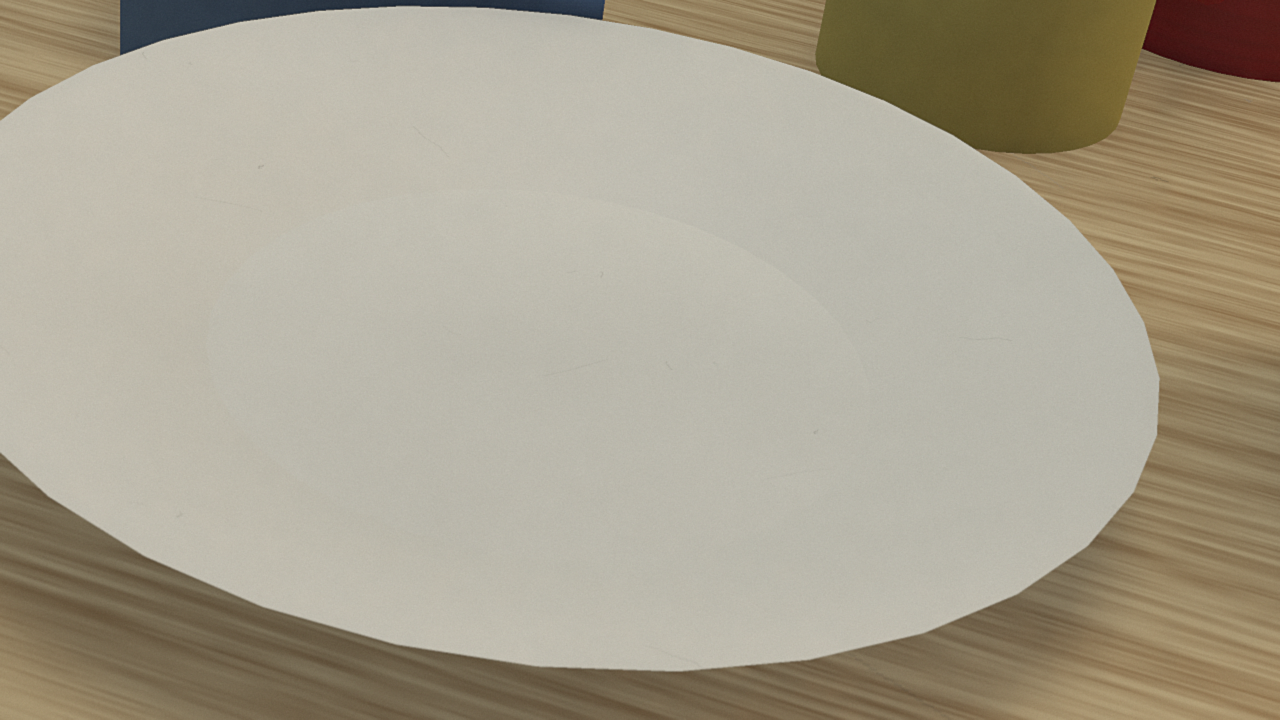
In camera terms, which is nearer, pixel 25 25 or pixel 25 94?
pixel 25 94

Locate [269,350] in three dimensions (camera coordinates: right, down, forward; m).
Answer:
(-0.050, -0.001, 0.260)

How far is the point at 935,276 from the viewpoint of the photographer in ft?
0.944

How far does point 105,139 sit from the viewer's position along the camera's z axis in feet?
0.915

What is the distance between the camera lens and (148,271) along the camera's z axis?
0.866 ft

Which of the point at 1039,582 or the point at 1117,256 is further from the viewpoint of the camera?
the point at 1117,256

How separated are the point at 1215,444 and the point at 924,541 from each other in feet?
0.236

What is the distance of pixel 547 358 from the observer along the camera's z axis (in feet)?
0.878

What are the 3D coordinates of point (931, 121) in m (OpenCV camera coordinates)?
(0.053, -0.043, 0.352)

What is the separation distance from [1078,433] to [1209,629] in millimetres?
29

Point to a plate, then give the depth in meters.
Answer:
[554,340], 0.272 meters

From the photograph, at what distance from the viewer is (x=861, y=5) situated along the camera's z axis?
35.3cm

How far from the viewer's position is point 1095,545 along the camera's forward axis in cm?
25.6

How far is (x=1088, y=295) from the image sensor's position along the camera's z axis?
0.901 feet

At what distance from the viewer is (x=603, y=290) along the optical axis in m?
0.285

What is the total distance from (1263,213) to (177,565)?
222 millimetres

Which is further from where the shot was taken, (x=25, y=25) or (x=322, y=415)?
(x=25, y=25)

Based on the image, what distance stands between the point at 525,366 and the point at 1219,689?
0.099 meters
